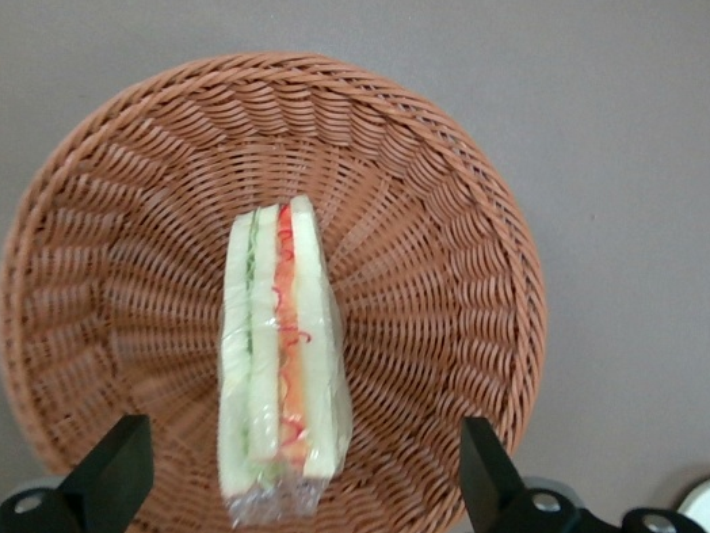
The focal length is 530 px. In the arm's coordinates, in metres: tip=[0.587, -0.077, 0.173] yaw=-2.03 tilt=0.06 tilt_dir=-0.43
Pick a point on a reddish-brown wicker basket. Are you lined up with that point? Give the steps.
Reddish-brown wicker basket: at (109, 296)
Going straight down, the gripper lands at: (321, 355)
Offset right in the image ≈ -0.134 m
Offset up in the image ≈ 0.013 m
Image right, in the arm's axes = (cos(yaw), sin(yaw)) = (cos(-2.03), sin(-2.03)) = (-0.443, -0.896)
Image up, in the arm's axes = (-sin(yaw), cos(yaw)) = (0.896, -0.443)
Move = offset right * image right + offset up * image up = -0.134 * (-0.443, -0.896) + 0.013 * (0.896, -0.443) = (0.071, 0.114) m
Goal = tip + move = (0.587, -0.077) + (0.071, 0.114) = (0.658, 0.037) m
Distance to move = sqrt(0.071^2 + 0.114^2) = 0.134 m
Lined up (within 0.02 m)? 0.134 >= 0.02, so no
